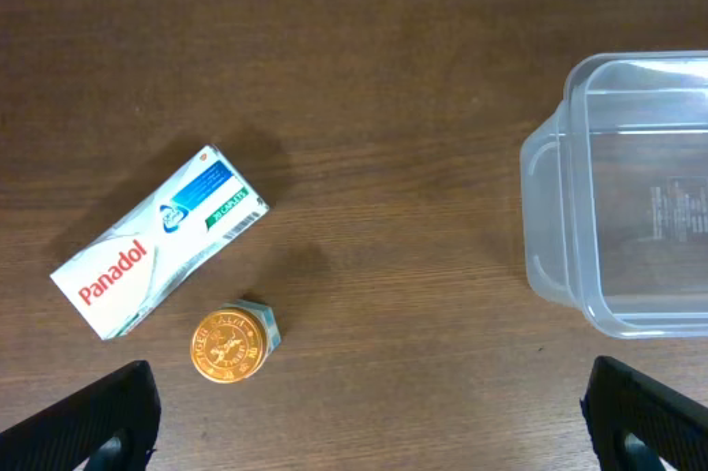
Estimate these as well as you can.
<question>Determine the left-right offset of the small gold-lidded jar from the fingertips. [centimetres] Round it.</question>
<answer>left: 7</answer>
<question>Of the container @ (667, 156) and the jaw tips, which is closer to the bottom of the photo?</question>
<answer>the jaw tips</answer>
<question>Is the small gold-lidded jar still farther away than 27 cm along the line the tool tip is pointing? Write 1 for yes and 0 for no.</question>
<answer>0</answer>
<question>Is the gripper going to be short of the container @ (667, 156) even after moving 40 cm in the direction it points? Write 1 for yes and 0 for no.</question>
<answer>0</answer>
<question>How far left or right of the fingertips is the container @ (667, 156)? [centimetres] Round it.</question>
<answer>right: 20</answer>
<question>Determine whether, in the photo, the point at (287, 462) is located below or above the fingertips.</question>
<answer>below</answer>
